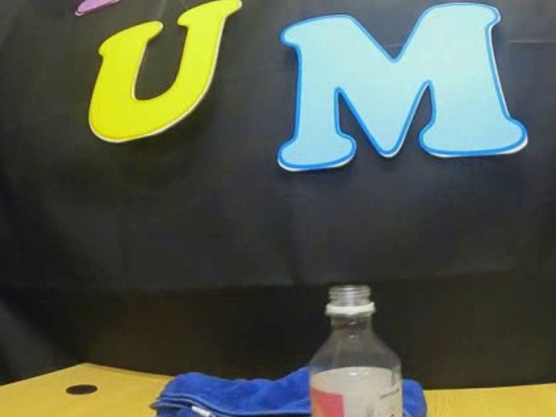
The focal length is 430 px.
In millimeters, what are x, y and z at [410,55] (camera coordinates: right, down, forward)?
(187, -270, 588)

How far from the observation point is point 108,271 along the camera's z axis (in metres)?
0.756

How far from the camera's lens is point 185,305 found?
680 millimetres

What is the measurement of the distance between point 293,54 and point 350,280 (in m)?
0.425

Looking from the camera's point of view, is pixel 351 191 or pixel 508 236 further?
pixel 351 191

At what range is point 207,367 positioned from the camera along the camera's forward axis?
0.656 m

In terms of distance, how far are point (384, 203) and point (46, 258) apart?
729mm

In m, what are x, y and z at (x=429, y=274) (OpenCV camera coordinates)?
(0.200, 0.098, 0.532)

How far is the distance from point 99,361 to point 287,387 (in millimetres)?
491

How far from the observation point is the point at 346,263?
58.0 cm

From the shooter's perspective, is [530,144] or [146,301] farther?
[146,301]

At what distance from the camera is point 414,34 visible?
593mm

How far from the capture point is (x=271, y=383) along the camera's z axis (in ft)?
1.568

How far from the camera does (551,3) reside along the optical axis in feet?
1.712

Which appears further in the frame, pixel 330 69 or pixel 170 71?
pixel 170 71

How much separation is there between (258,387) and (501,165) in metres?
0.465

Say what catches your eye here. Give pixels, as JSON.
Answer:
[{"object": "folded blue towel", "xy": [245, 405]}, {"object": "water bottle", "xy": [358, 405]}]

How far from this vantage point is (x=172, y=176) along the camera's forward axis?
0.720 m
